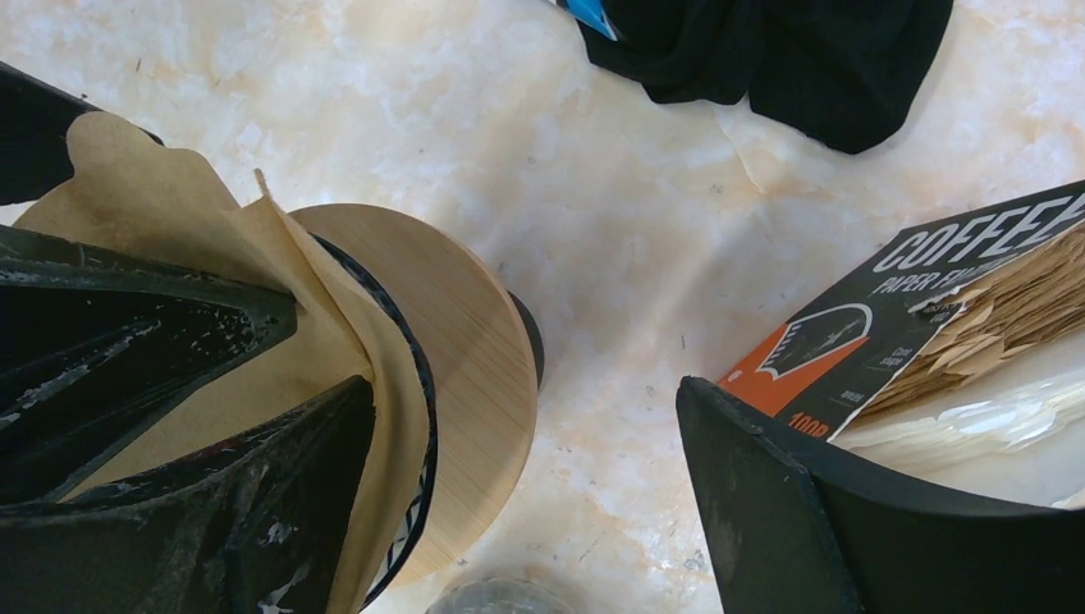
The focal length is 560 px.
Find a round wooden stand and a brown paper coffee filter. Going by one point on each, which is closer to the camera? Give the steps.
Round wooden stand: pixel (449, 297), depth ~ 16.4 cm
Brown paper coffee filter: pixel (145, 204), depth ~ 12.4 cm
Compare the depths: 12.4 < 16.4
Answer: brown paper coffee filter
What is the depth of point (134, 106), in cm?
34.1
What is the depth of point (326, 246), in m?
0.17
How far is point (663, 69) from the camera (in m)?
0.25
